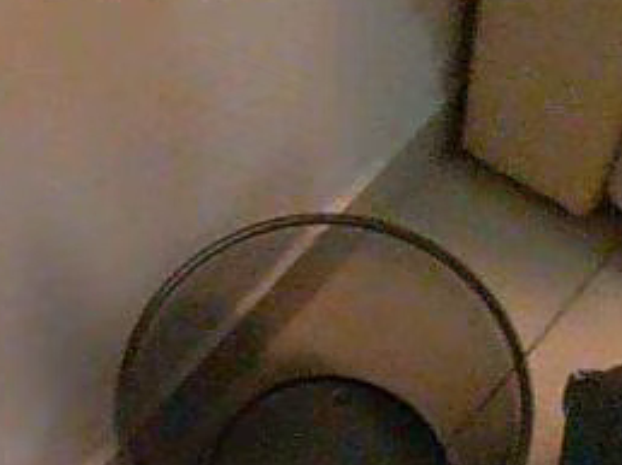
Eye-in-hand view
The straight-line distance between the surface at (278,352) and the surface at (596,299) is 27 cm.
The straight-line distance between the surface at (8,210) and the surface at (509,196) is 54 cm.
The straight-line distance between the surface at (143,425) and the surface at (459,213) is 35 cm.
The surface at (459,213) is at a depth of 91 cm.
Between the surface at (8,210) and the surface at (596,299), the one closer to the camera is the surface at (8,210).
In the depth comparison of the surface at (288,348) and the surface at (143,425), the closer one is the surface at (143,425).
